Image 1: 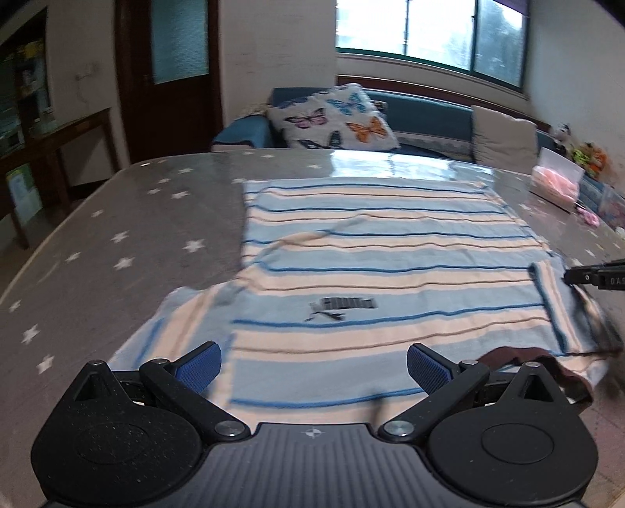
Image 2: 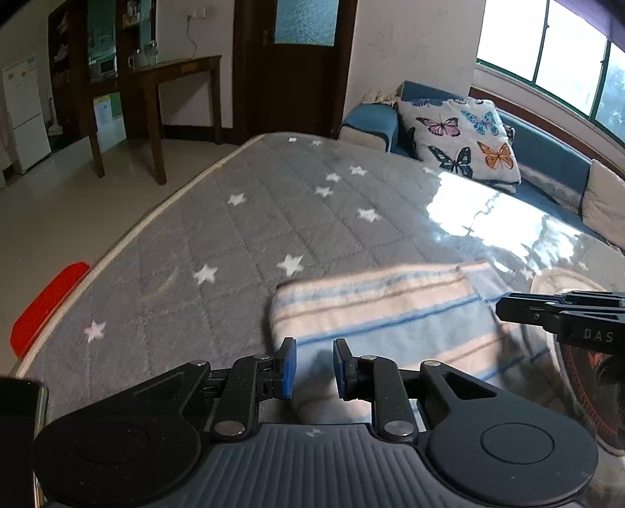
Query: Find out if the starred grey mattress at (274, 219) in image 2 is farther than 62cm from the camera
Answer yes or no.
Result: No.
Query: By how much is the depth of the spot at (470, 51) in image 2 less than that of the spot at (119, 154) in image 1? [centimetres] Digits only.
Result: 65.2
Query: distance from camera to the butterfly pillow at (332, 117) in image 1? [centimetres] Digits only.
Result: 141.8
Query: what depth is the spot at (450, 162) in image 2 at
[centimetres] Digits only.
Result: 120.3
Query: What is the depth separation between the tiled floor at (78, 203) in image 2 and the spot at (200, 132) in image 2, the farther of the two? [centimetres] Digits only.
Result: 63.3
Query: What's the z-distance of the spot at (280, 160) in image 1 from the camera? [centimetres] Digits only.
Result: 52.8
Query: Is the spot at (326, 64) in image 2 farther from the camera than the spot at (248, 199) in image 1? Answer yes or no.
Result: Yes.
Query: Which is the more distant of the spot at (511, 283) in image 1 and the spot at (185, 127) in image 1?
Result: spot at (185, 127) in image 1
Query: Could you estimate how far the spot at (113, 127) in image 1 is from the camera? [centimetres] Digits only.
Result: 169.7
